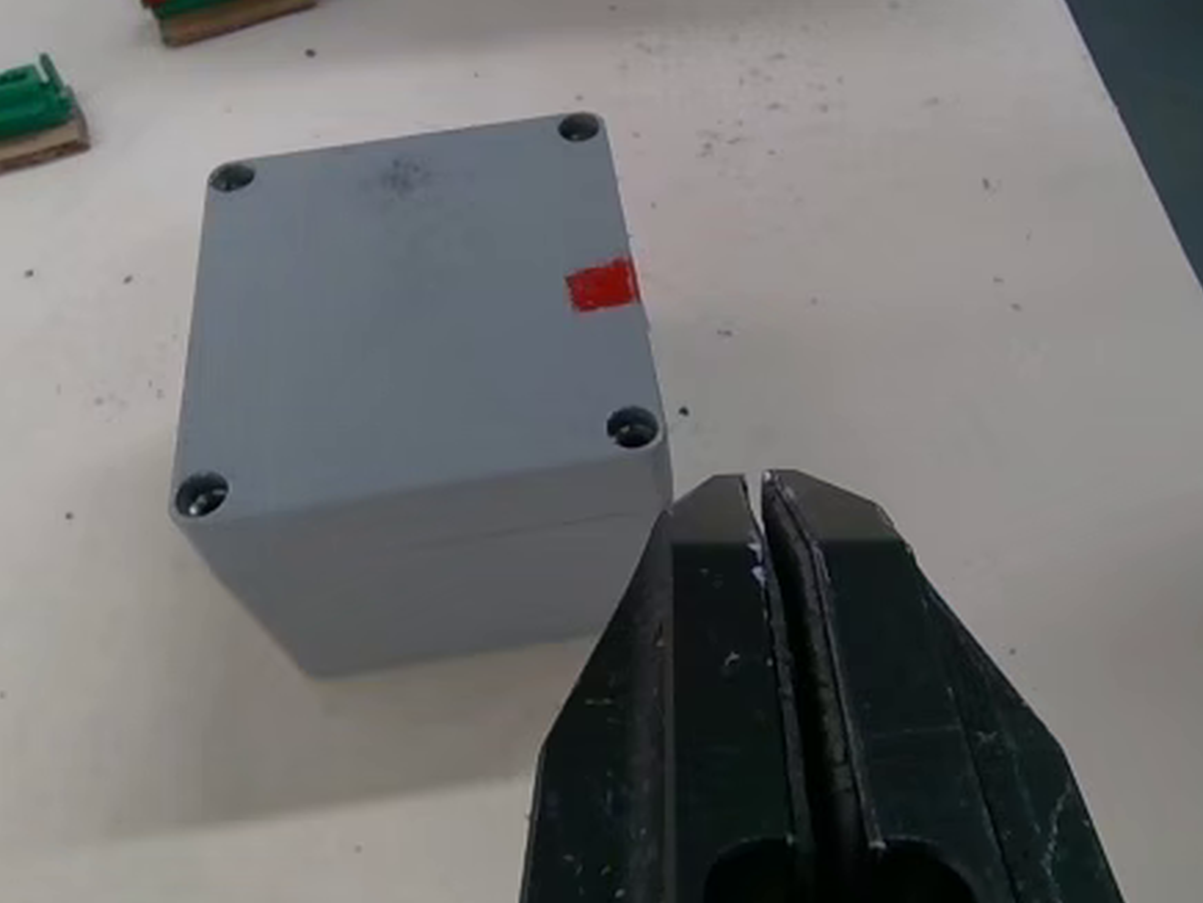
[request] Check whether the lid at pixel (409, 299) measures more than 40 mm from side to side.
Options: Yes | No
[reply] Yes
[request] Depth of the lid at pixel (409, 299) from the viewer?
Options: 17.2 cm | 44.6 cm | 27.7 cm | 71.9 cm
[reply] 17.2 cm
